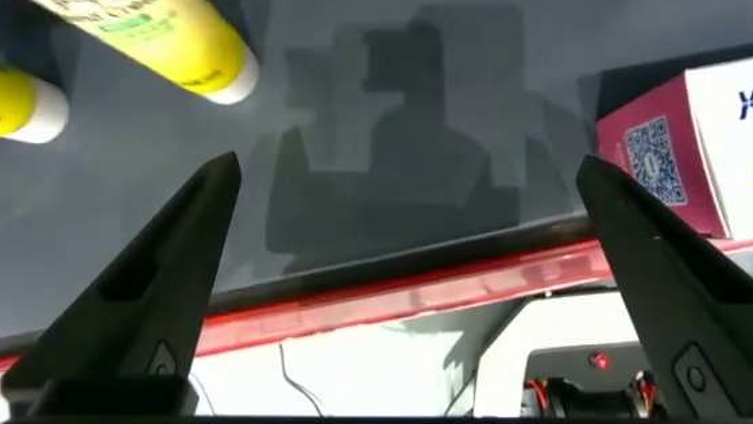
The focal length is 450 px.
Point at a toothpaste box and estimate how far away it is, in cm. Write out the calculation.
Location: (745, 127)
Opposite edges: (700, 67), (724, 238)
Size in pixels = √((724 - 700)² + (238 - 67)²) = 173 px
Physical size ≈ 4.5 cm
Depth = focal length · physical size / size in pixels = 450 · 4.5 / 173 = 11.7 cm
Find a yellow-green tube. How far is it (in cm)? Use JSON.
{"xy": [130, 16], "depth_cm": 12.6}
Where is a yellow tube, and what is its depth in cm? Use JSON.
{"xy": [2, 103], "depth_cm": 17.5}
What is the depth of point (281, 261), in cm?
18.5
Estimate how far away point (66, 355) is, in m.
0.070
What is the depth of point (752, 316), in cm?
7.5
